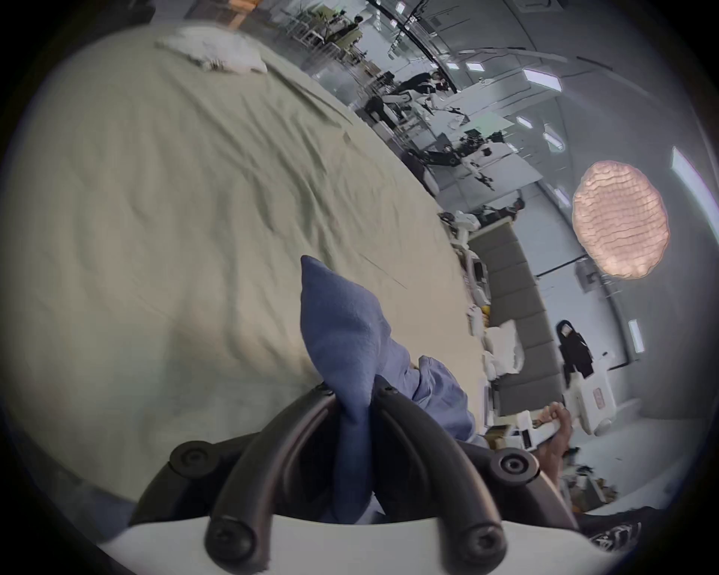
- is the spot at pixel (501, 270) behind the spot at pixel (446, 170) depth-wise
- nope
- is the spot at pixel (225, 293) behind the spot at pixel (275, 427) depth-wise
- yep
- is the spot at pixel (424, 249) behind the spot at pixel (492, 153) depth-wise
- nope
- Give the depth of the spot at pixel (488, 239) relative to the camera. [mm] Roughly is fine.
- 1208 mm
